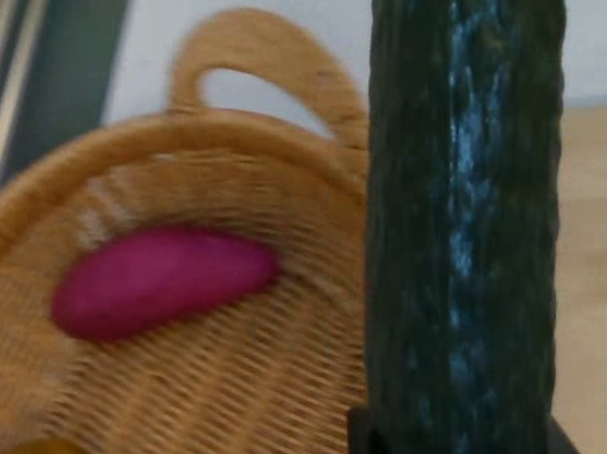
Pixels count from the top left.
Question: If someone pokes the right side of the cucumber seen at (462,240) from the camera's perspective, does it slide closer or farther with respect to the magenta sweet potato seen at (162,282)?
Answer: Closer

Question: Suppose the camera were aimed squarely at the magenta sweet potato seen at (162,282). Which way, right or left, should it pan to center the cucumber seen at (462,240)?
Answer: Right

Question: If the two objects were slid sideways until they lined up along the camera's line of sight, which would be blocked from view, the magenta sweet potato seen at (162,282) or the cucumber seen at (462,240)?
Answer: The magenta sweet potato

